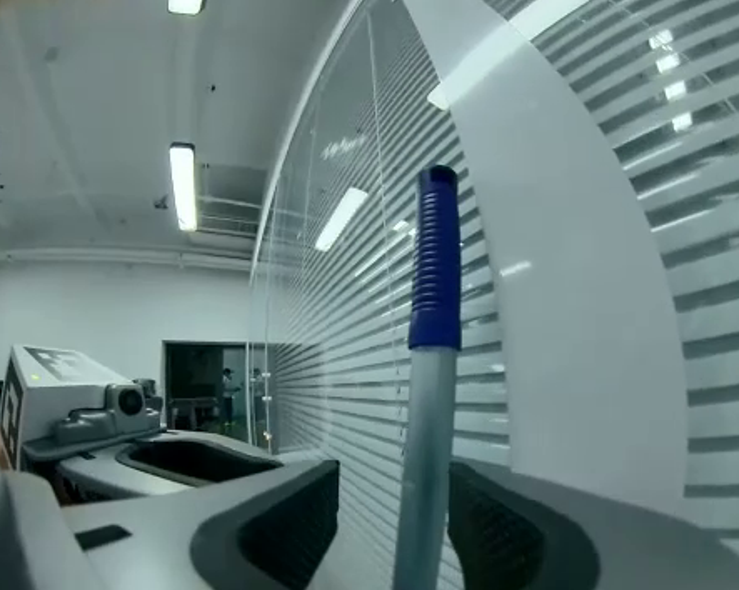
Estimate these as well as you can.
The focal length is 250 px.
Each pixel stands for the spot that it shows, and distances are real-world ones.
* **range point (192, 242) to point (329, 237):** 158 in
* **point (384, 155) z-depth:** 16 in
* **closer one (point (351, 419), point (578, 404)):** point (578, 404)
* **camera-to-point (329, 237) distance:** 23 in
